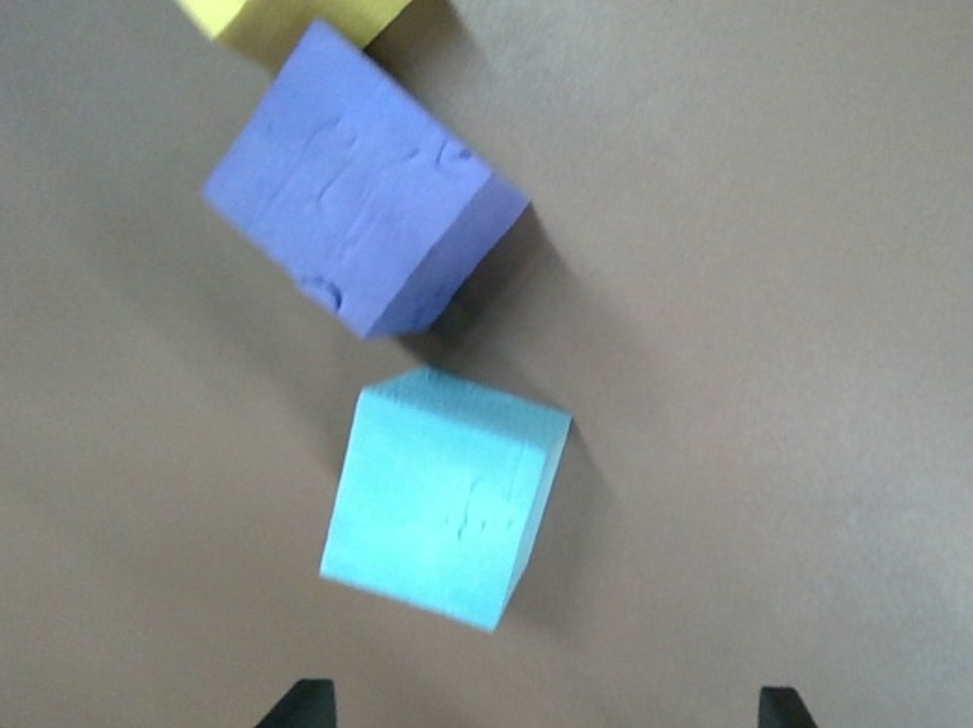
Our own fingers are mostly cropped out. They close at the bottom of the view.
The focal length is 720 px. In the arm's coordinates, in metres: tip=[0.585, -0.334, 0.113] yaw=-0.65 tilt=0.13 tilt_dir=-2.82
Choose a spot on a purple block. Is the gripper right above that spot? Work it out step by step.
Purple block: at (362, 206)
Where the gripper would land: (589, 553)
Offset right in the picture ≈ -0.057 m
Offset up in the picture ≈ 0.123 m
Picture right, in the arm's axes = (cos(yaw), sin(yaw)) = (cos(-0.65), sin(-0.65)) = (0.796, -0.605)
Picture up, in the arm's axes = (-sin(yaw), cos(yaw)) = (0.605, 0.796)
Move = offset right · picture right + offset up · picture up = -0.057 · (0.796, -0.605) + 0.123 · (0.605, 0.796) = (0.029, 0.132) m
Goal = tip + move = (0.585, -0.334) + (0.029, 0.132) = (0.614, -0.202) m
Length of the move = √(0.029² + 0.132²) = 0.135 m
Lined up (within 0.02 m)? 0.135 ≥ 0.02, so no
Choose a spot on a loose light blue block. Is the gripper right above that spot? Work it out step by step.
Loose light blue block: at (443, 495)
Where the gripper would land: (589, 553)
Offset right in the picture ≈ -0.038 m
Offset up in the picture ≈ 0.039 m
Picture right, in the arm's axes = (cos(yaw), sin(yaw)) = (cos(-0.65), sin(-0.65)) = (0.796, -0.605)
Picture up, in the arm's axes = (-sin(yaw), cos(yaw)) = (0.605, 0.796)
Move = offset right · picture right + offset up · picture up = -0.038 · (0.796, -0.605) + 0.039 · (0.605, 0.796) = (-0.007, 0.054) m
Goal = tip + move = (0.585, -0.334) + (-0.007, 0.054) = (0.578, -0.280) m
Length of the move = √((-0.007)² + 0.054²) = 0.054 m
Lined up (within 0.02 m)? 0.054 ≥ 0.02, so no
